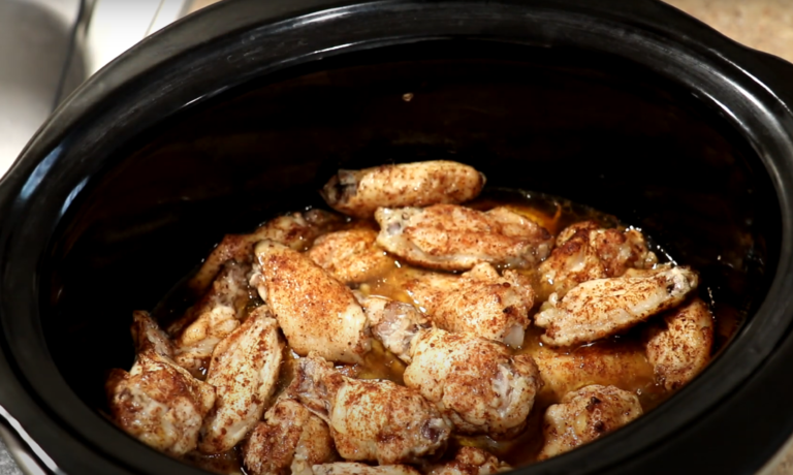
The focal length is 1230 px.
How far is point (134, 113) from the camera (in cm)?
54.6
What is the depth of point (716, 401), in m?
0.440
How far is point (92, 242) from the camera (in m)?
0.541
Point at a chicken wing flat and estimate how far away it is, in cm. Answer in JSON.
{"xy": [462, 238], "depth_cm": 59.2}
